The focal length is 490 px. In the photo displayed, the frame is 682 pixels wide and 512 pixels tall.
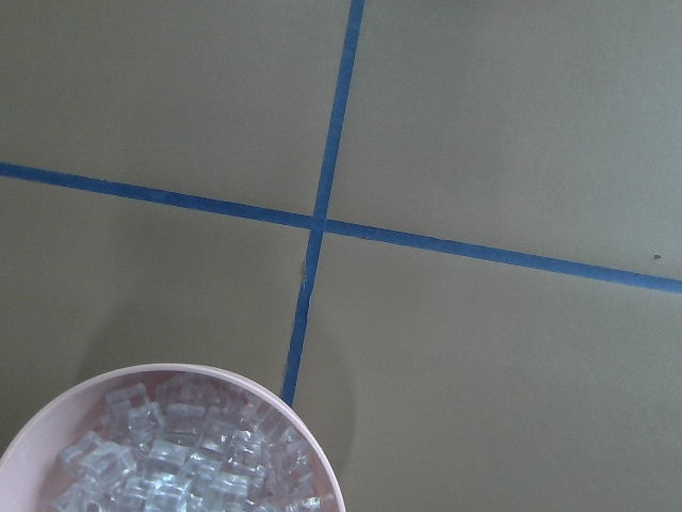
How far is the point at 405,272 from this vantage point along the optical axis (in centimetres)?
37.5

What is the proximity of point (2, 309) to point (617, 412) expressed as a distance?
1.542 ft

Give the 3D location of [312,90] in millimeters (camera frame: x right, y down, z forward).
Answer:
(-23, -125, 377)

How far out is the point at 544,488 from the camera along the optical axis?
1.226 feet

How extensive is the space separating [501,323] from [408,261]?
85 mm

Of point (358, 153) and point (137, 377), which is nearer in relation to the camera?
point (137, 377)

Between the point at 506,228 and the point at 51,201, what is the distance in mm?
344

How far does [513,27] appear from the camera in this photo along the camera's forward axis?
383 millimetres

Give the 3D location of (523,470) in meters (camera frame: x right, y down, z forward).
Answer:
(0.138, 0.164, 0.374)

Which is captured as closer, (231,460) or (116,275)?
(231,460)

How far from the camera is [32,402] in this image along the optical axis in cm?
36.2

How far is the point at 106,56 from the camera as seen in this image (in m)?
0.372

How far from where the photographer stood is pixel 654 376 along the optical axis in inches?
14.94

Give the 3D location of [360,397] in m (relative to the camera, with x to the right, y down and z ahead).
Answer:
(0.014, 0.108, 0.371)

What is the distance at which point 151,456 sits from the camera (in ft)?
1.002

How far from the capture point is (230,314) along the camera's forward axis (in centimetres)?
36.9

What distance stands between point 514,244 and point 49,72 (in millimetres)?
376

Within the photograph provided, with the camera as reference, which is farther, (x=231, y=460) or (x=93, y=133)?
(x=93, y=133)

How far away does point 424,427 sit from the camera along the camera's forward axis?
37.2cm

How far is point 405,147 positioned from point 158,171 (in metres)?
0.188

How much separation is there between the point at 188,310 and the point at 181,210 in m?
0.075
